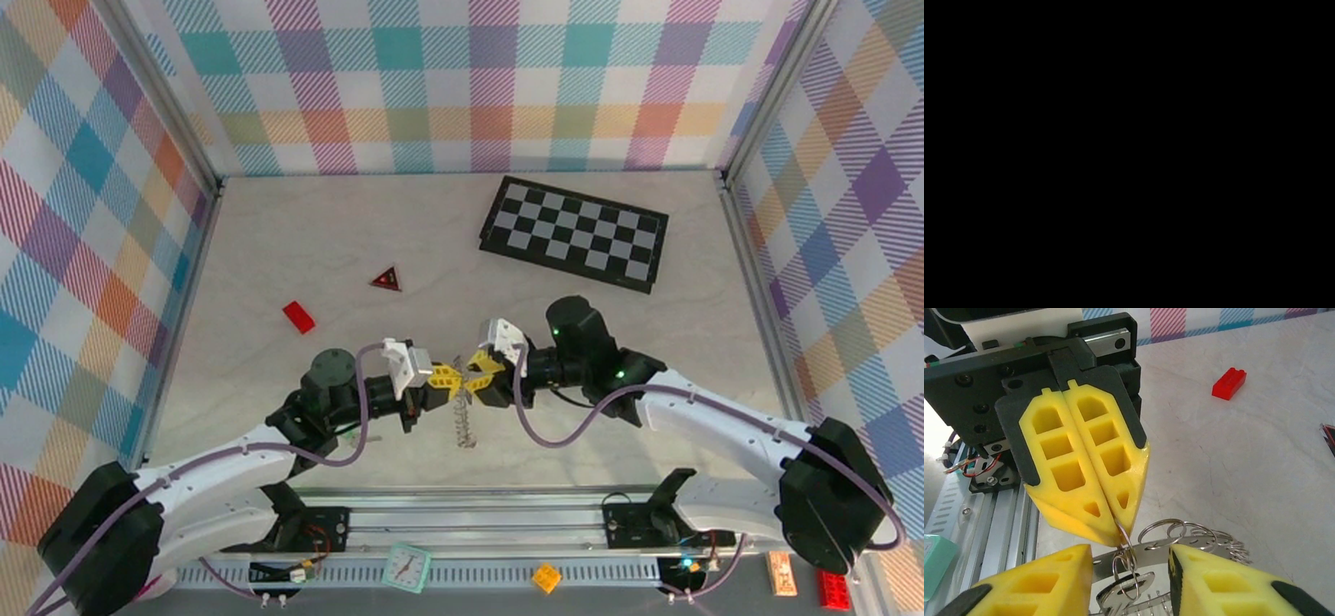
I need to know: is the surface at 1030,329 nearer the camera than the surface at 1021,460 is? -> no
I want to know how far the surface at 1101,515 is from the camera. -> about 9.1 centimetres
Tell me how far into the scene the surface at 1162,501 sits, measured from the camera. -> about 30.9 centimetres
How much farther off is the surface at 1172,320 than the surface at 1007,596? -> about 55.3 centimetres
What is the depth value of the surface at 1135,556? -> about 10.1 centimetres
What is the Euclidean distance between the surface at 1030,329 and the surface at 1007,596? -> about 11.4 centimetres
